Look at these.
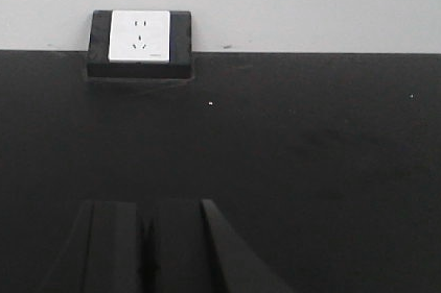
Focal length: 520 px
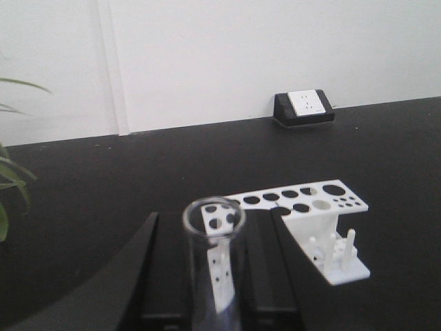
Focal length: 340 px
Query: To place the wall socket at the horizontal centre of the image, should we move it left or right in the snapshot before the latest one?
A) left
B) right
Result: B
